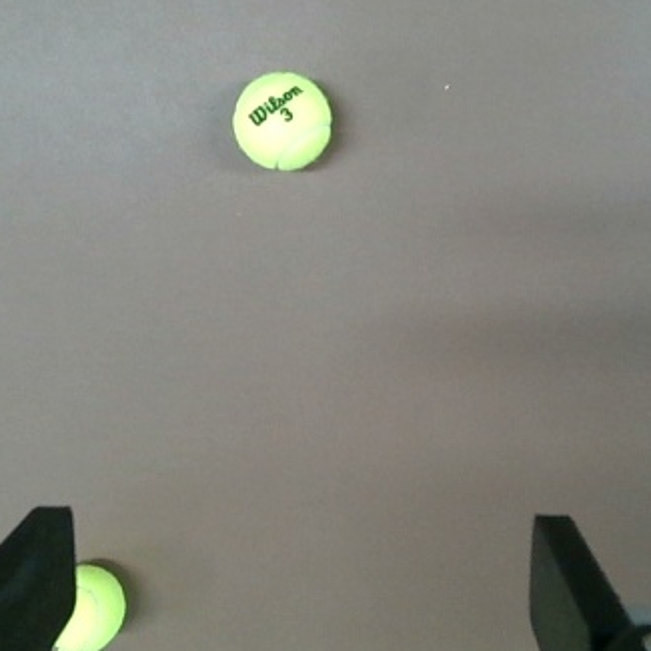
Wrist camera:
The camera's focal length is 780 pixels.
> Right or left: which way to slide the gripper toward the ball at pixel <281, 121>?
Left.
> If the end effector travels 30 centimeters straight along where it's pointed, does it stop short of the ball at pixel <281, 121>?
Yep.
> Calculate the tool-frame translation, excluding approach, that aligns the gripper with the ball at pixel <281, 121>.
Left 3.9 centimeters, up 12.7 centimeters.
